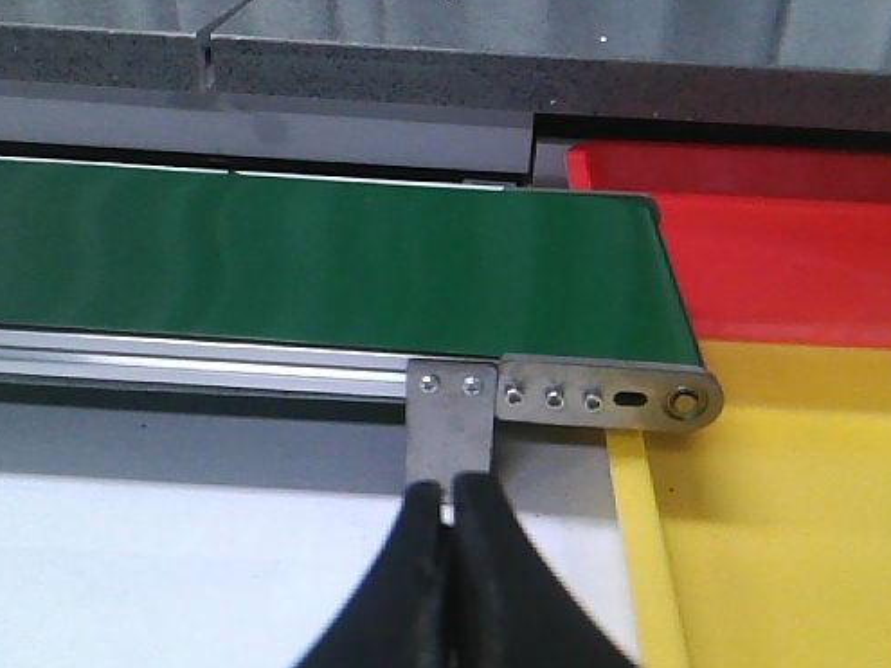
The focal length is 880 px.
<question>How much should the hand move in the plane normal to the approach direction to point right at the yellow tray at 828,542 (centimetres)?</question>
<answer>It's 14.1 cm right and 13.2 cm down in the gripper's frame.</answer>
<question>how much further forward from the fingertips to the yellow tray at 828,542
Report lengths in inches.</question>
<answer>Approximately 7.4 in.</answer>
